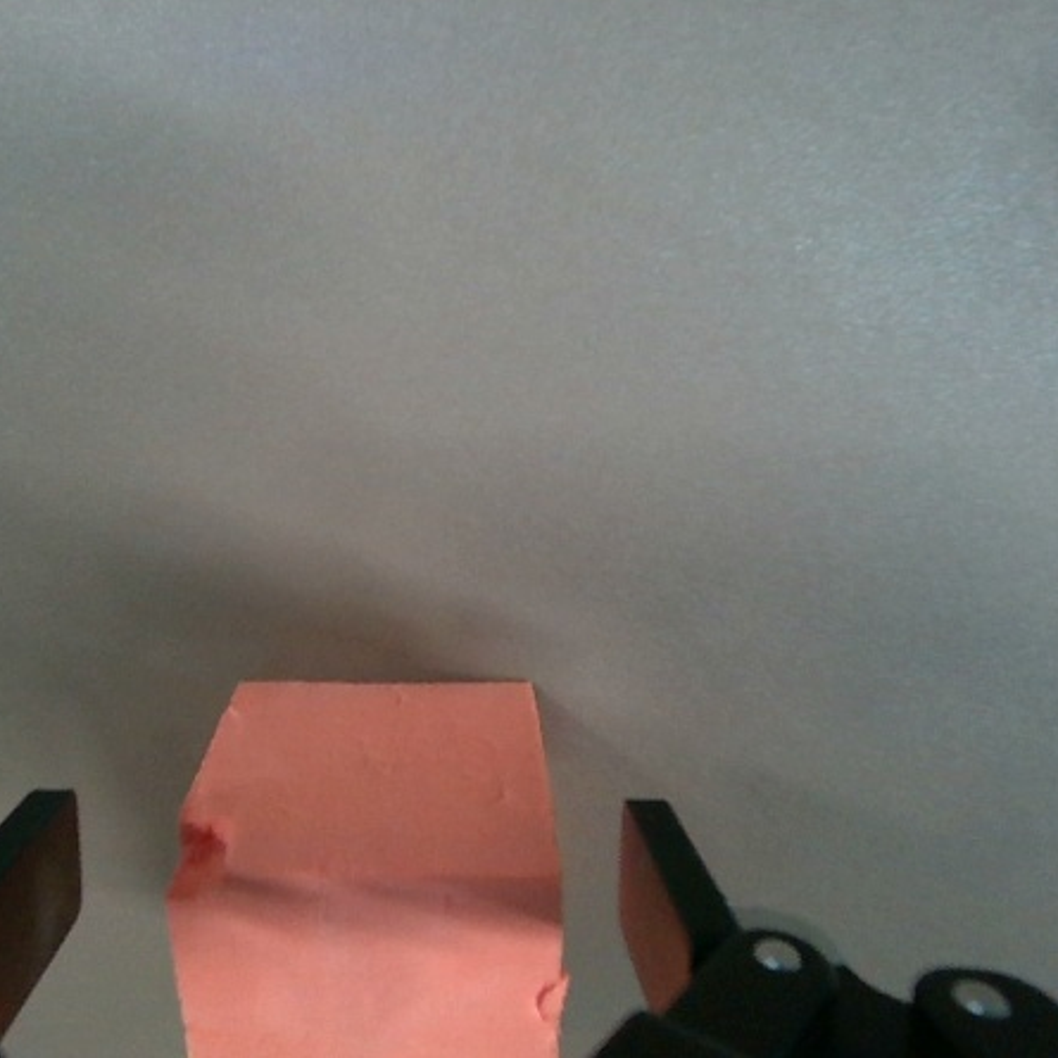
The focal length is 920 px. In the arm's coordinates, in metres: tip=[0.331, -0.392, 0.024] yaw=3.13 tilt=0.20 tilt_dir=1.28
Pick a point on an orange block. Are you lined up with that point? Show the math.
Orange block: at (369, 854)
Spot straight below the gripper: (351, 845)
Offset right in the image ≈ 0.006 m
Offset up in the image ≈ 0.014 m
Image right, in the arm's axes = (cos(yaw), sin(yaw)) = (cos(3.13), sin(3.13)) = (-1.000, 0.012)
Image up, in the arm's axes = (-sin(yaw), cos(yaw)) = (-0.012, -1.000)
Move = offset right × image right + offset up × image up = 0.006 × (-1.000, 0.012) + 0.014 × (-0.012, -1.000) = (-0.006, -0.014) m
New position = tip + move = (0.331, -0.392) + (-0.006, -0.014) = (0.325, -0.406) m
Distance to move = √((-0.006)² + (-0.014)²) = 0.015 m
Lined up (within 0.02 m)? 0.015 < 0.02, so yes
